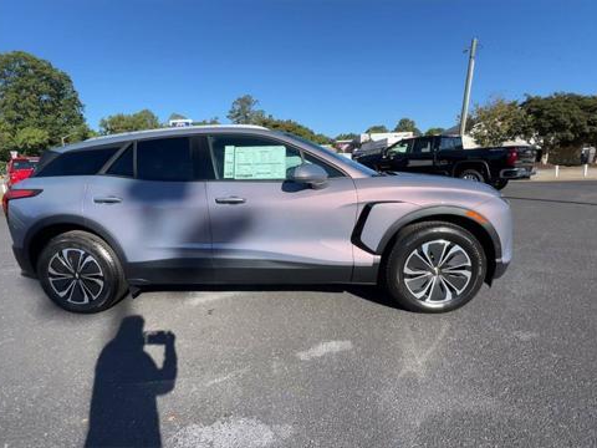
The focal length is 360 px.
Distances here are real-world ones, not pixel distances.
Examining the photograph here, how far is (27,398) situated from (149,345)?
0.81m

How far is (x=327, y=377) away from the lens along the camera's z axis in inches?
93.9

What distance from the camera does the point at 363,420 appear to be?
6.61ft

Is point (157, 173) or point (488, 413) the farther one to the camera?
point (157, 173)

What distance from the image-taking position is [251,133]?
10.4 ft

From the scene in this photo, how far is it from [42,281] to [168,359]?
1.63 m

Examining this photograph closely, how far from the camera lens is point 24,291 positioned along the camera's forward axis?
3.86 meters

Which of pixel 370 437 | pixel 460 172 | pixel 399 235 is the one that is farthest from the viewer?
pixel 460 172

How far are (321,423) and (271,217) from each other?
1.57 m

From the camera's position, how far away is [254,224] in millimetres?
3017

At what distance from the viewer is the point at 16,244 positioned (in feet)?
10.7

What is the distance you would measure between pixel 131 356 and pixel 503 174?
1042 centimetres

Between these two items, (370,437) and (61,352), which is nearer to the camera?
(370,437)

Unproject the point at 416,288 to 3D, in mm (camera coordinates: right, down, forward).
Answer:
(1004, 549, 3169)

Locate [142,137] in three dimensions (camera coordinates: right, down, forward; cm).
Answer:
(-142, -79, 323)

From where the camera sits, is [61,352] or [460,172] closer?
[61,352]

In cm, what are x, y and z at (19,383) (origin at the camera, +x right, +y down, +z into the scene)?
(-186, 106, 233)

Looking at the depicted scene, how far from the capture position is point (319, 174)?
2883mm

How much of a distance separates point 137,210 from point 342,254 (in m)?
1.78

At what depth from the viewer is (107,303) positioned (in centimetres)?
325

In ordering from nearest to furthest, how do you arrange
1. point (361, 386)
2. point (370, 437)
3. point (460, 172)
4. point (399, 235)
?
point (370, 437)
point (361, 386)
point (399, 235)
point (460, 172)

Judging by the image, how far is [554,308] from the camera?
3356mm

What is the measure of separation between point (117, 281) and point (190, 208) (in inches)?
39.4
